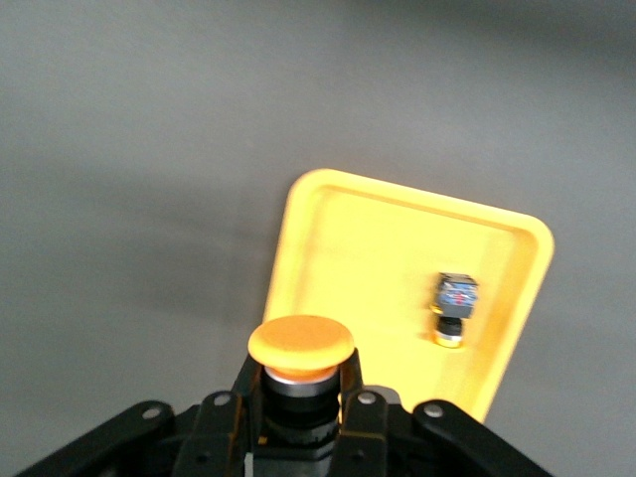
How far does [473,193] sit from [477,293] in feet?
0.367

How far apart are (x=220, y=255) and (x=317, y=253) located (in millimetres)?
107

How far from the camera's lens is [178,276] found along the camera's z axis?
431mm

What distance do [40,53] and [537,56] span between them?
475 millimetres

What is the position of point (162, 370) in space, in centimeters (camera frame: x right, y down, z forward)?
(-19.3, 15.9, 46.6)

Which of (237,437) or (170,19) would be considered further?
(170,19)

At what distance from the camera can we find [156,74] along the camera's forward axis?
1.221 ft

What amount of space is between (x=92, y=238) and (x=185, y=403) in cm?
23.0

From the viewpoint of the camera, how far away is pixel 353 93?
1.218 feet

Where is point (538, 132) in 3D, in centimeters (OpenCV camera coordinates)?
(21.4, -10.6, 37.5)

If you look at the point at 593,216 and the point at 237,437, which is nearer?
the point at 237,437

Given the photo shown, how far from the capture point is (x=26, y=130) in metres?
0.391

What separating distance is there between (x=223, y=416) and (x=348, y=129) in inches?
12.59

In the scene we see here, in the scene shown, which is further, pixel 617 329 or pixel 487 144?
pixel 617 329

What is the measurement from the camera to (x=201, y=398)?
0.476 m

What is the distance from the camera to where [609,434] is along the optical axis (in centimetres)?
47.0

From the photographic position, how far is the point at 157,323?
0.448 m

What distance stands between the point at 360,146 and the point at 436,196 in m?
0.090

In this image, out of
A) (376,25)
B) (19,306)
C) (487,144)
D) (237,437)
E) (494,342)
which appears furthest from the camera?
(19,306)

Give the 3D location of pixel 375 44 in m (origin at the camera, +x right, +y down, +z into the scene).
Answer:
(0.051, -0.183, 0.358)

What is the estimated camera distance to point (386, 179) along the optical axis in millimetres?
392

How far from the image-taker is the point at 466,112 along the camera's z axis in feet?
1.222

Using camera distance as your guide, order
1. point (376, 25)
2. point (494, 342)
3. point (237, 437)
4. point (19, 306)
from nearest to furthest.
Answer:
1. point (237, 437)
2. point (376, 25)
3. point (494, 342)
4. point (19, 306)
